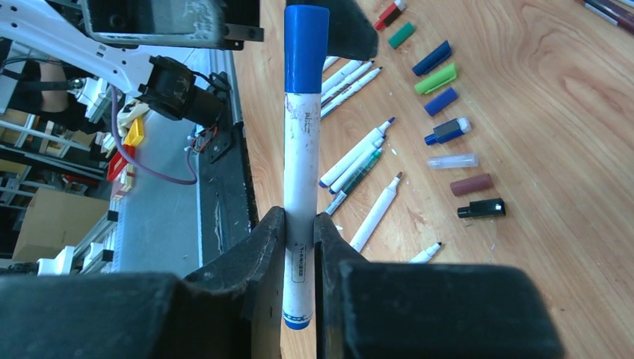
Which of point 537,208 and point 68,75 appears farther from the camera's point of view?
point 68,75

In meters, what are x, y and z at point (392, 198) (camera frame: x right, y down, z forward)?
(0.077, 0.020, 0.313)

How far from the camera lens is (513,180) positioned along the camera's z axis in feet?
0.82

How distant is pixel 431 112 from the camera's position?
0.31 meters

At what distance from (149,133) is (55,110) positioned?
785mm

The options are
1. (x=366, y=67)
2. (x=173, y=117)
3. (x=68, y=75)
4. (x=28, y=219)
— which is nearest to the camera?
(x=366, y=67)

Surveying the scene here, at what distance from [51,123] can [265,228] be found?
476.6cm

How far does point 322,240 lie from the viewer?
10.3 cm

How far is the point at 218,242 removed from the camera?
1.602ft

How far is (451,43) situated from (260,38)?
0.687 feet

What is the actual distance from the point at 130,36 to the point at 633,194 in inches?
11.96

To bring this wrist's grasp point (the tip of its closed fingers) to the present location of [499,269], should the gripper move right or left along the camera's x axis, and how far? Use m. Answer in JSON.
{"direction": "right", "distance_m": 0.026}

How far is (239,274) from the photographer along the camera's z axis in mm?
76

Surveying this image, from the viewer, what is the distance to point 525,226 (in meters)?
0.23

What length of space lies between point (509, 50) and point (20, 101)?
1603 millimetres

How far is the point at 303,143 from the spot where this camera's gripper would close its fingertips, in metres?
0.04

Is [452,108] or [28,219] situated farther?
[28,219]

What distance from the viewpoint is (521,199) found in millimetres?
242

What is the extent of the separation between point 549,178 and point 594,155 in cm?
2.9

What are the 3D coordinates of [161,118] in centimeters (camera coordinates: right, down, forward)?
(-40.1, -15.5, 83.8)

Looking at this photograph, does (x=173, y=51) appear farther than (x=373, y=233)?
Yes

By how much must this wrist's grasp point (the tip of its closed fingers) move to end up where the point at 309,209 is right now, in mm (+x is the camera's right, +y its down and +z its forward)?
(4, -5, -12)

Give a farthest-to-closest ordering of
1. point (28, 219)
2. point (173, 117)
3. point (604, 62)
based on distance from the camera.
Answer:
point (28, 219)
point (173, 117)
point (604, 62)

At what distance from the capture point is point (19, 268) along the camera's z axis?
0.92 meters

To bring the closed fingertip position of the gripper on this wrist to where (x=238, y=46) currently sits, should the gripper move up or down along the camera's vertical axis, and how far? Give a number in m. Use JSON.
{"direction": "up", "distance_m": 0.105}

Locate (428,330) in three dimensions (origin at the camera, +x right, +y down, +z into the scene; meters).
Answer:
(0.011, 0.015, 0.031)

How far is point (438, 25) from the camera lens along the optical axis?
0.34 metres
